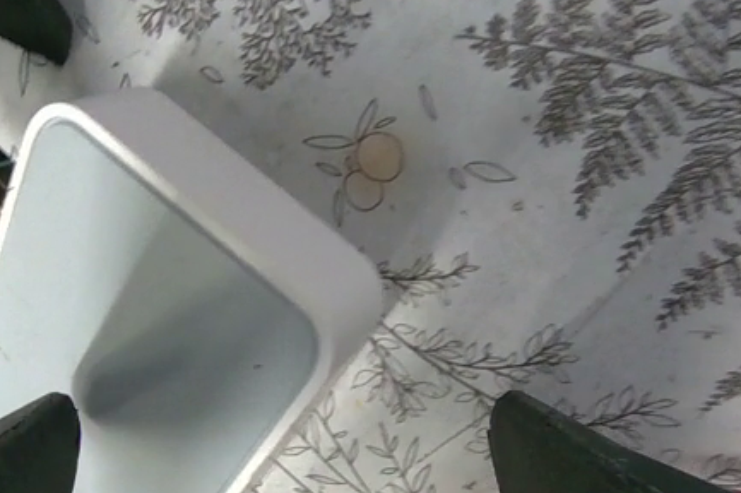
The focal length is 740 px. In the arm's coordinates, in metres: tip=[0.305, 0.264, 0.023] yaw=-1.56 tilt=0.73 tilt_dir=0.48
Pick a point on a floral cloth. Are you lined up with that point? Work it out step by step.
Floral cloth: pixel (635, 113)
Where the gripper would land if lowered straight down: (283, 409)
Gap right in the picture ≈ 0.061 m
Gap up in the picture ≈ 0.057 m
Picture right, in the arm's axes = (cos(yaw), sin(yaw)) = (cos(-1.56), sin(-1.56)) = (0.011, -1.000)
Picture up, in the arm's axes = (-sin(yaw), cos(yaw)) = (1.000, 0.011)
Move = gap right · picture right + gap up · picture up = 0.061 · (0.011, -1.000) + 0.057 · (1.000, 0.011) = (0.058, -0.060) m
Goal = tip + move = (0.305, 0.264) + (0.058, -0.060) = (0.363, 0.204) m
Distance to move = √(0.058² + (-0.060)²) = 0.083 m
Lined up (within 0.02 m)? 0.083 ≥ 0.02, so no
